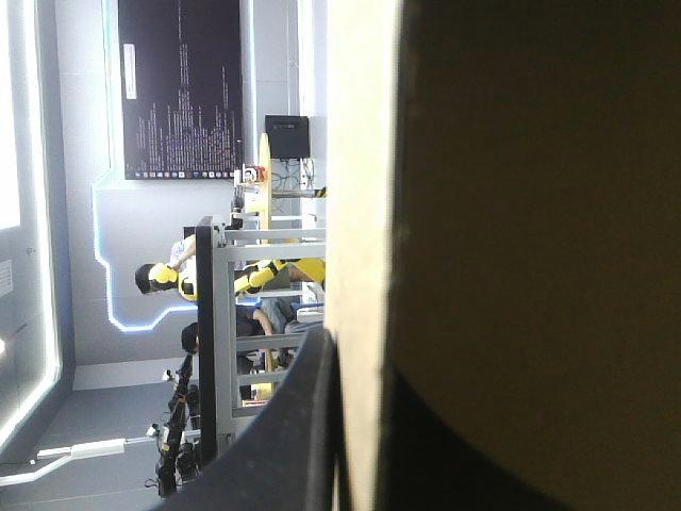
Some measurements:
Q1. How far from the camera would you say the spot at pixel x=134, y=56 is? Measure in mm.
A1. 6691 millimetres

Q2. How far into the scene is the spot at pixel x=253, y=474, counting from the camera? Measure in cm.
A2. 6.6 centimetres

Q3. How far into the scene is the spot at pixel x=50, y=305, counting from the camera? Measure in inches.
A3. 235.5 inches

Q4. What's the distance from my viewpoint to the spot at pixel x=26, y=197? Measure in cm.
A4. 579.5 centimetres

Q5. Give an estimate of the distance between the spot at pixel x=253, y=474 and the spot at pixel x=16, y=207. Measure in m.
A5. 6.452 metres

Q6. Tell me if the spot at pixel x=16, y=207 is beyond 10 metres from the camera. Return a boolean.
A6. false

